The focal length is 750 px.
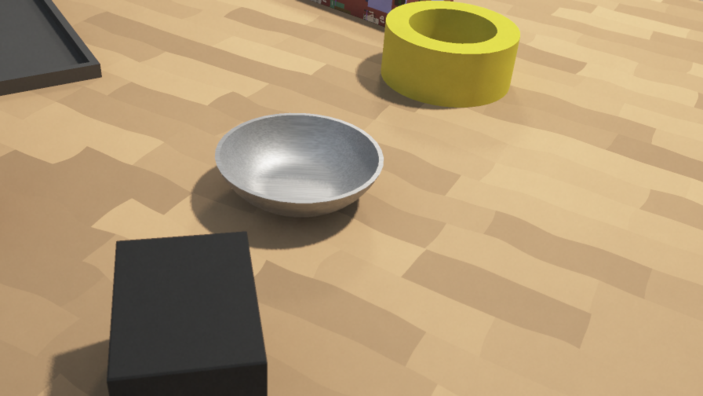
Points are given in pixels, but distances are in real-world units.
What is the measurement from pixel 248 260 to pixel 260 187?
155 mm

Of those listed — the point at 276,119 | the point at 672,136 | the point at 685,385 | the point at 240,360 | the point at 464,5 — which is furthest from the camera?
the point at 464,5

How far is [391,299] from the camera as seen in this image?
425 mm

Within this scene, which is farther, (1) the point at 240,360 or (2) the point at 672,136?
(2) the point at 672,136

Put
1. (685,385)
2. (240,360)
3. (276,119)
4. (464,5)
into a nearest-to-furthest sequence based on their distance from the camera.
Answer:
1. (240,360)
2. (685,385)
3. (276,119)
4. (464,5)

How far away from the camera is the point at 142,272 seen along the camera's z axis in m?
0.338

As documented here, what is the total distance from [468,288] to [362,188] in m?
0.087

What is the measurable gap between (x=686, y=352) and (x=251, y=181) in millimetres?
283

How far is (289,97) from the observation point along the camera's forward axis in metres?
0.614

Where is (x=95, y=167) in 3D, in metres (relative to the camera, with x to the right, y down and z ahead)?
(-0.175, -0.021, 0.512)

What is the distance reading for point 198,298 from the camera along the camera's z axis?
326 millimetres

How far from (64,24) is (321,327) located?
42.5cm

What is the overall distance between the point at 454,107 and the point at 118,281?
36.2 centimetres

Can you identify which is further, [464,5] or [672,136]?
[464,5]

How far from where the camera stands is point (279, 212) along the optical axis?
457mm

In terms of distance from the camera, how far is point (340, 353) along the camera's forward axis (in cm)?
38.9

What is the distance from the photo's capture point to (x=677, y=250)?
0.481m

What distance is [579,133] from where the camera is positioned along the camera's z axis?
59.9 centimetres

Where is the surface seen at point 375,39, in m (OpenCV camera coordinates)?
(0.023, -0.153, 0.723)

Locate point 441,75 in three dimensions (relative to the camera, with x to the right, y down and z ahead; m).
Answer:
(0.073, -0.099, 0.604)

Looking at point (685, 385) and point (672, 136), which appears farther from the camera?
point (672, 136)

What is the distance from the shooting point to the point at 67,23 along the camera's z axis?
67.5cm

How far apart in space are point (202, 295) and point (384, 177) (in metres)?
0.226
